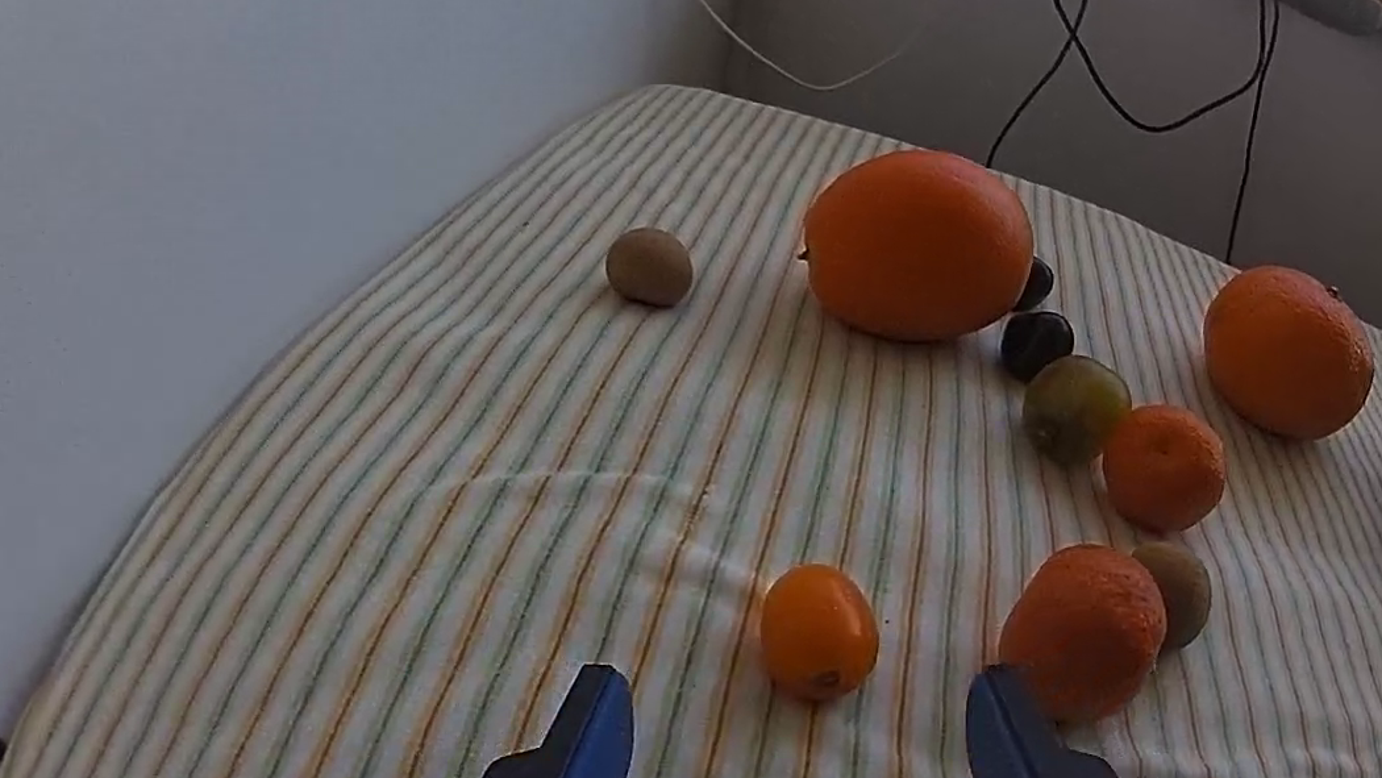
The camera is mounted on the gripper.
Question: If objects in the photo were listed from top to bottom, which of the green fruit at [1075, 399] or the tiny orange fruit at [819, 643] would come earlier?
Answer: the green fruit

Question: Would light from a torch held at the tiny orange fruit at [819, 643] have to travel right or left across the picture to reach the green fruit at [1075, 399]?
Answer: right

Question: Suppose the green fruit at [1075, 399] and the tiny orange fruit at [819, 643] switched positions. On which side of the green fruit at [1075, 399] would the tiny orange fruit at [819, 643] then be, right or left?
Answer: right

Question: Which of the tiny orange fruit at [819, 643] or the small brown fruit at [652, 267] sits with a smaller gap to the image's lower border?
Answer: the tiny orange fruit

